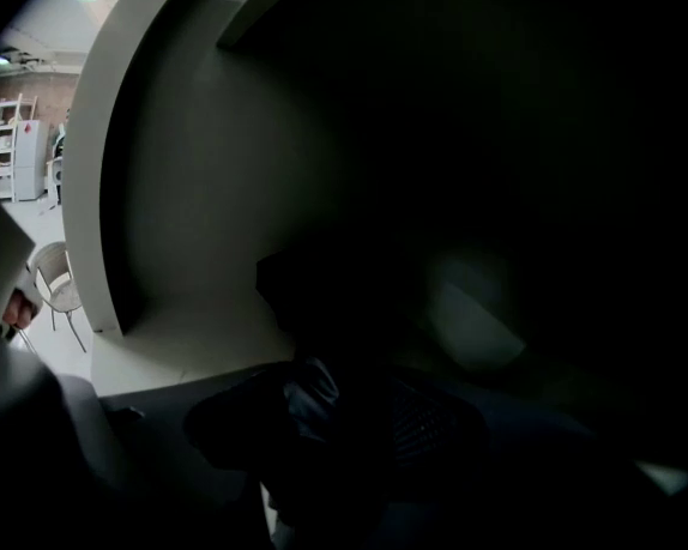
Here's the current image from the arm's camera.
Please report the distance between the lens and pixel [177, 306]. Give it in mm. 102 mm.
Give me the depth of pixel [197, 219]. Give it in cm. 9.0 cm.
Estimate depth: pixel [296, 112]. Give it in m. 0.087 m.
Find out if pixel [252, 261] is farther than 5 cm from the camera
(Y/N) Y.
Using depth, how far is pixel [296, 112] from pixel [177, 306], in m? 0.152 m.
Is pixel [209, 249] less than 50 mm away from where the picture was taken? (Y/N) N.
